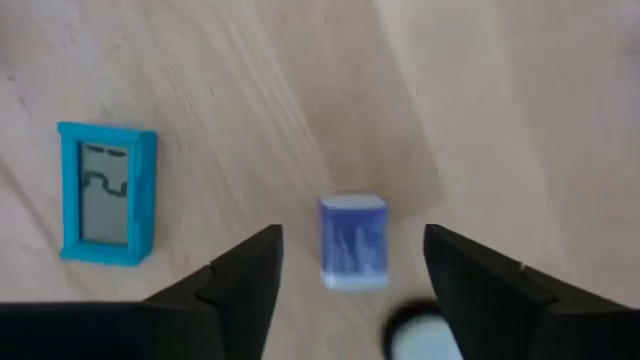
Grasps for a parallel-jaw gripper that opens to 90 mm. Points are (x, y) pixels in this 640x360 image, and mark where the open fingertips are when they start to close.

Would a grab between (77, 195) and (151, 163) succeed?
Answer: No

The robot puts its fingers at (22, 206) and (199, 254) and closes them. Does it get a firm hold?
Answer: Yes

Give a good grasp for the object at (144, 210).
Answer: [[49, 185], [175, 201]]

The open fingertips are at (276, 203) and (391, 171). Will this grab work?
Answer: No

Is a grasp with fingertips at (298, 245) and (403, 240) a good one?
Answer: Yes

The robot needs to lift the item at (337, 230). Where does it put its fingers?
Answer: [[296, 231], [404, 231]]

